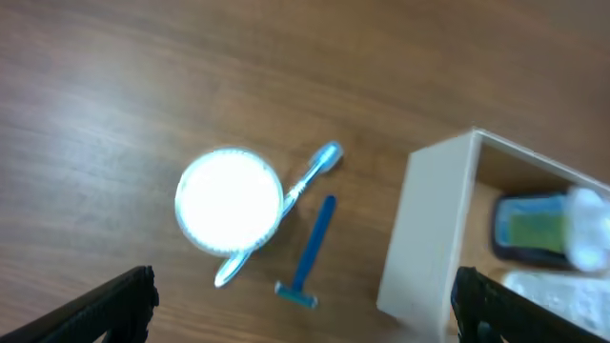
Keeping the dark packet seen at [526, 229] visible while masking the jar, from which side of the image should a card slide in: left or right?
left
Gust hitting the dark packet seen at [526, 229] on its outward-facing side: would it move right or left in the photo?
left
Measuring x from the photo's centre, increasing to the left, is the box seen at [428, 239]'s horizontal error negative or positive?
negative
